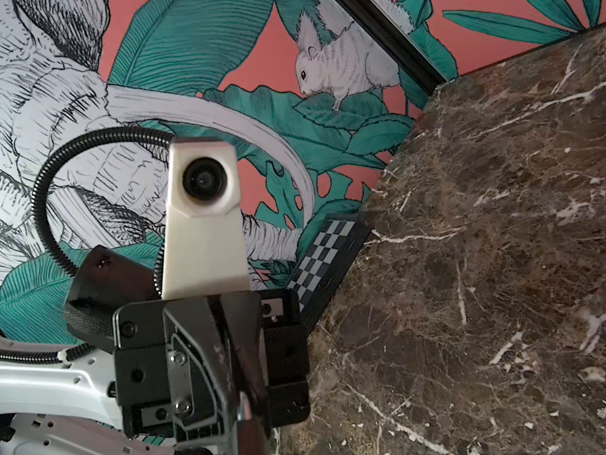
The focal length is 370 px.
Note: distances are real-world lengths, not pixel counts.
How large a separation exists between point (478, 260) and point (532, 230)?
59 mm

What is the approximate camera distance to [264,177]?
751 millimetres

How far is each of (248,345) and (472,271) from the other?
15.08 inches

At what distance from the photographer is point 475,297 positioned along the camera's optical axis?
0.434 meters

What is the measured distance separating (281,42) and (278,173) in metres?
0.231

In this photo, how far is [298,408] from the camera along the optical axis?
0.620ft

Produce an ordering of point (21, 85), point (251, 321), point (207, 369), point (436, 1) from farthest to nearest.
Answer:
point (436, 1) > point (21, 85) > point (251, 321) > point (207, 369)

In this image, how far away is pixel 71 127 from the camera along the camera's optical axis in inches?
24.35

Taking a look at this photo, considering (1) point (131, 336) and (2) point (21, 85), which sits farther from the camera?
(2) point (21, 85)

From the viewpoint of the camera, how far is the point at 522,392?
0.336m

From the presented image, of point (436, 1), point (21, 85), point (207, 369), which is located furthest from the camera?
point (436, 1)

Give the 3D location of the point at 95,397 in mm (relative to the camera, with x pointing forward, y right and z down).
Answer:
(281, -177, 136)

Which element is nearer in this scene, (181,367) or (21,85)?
(181,367)

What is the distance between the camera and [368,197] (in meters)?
0.774

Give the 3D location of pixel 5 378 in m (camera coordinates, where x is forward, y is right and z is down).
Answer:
(0.288, -0.269, 0.127)

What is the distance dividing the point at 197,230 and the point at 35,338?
0.670 metres

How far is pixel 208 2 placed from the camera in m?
0.691

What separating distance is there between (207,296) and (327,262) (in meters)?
0.504

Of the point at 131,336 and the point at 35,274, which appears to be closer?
the point at 131,336

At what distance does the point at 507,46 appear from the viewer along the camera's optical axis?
2.229ft

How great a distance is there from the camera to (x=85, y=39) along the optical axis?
0.617m

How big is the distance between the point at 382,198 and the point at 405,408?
392 mm

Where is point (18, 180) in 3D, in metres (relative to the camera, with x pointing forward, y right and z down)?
(0.593, -0.503, -0.077)
